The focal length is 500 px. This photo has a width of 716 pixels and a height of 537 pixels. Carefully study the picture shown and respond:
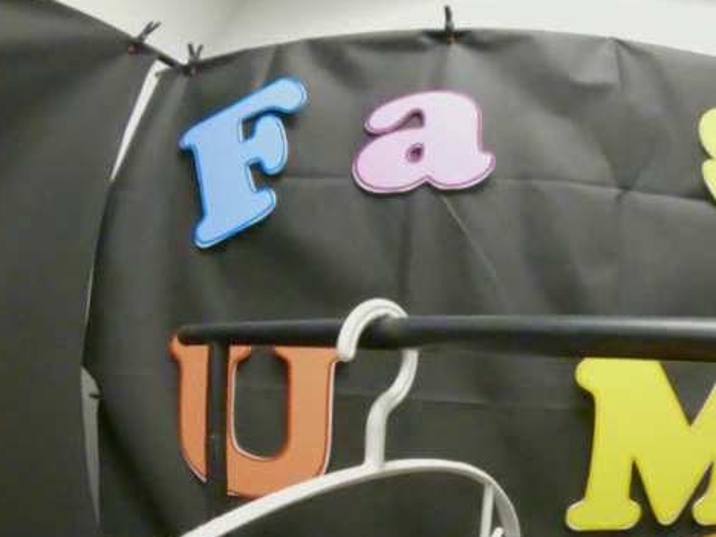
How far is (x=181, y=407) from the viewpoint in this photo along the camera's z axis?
2.311ft

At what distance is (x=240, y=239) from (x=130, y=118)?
1.307 ft

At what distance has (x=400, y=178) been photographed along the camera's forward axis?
70.5 centimetres

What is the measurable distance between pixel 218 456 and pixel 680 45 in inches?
40.34

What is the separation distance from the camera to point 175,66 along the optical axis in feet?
2.88

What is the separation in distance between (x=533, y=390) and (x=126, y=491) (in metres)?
0.68

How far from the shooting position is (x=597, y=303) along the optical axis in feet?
1.97

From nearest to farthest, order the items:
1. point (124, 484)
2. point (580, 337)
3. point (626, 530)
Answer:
point (580, 337), point (626, 530), point (124, 484)

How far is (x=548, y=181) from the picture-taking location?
0.66 metres

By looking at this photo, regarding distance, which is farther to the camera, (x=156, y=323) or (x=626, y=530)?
(x=156, y=323)

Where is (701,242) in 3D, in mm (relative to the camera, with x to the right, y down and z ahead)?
(475, -70, 586)

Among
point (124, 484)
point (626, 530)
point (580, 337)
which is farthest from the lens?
point (124, 484)

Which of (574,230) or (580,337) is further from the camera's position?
(574,230)

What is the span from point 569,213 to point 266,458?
581mm

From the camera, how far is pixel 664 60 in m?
0.69

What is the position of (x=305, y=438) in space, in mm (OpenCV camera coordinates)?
(-81, 261, 652)

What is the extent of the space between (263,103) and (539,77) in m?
0.44

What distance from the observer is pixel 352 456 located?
0.64m

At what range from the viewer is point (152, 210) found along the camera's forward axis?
30.36 inches

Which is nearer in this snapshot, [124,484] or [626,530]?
[626,530]

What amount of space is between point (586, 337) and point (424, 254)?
521mm

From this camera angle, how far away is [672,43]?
71.9cm

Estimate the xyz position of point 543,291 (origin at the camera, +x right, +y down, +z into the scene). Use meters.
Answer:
(0.243, 0.029, 0.624)
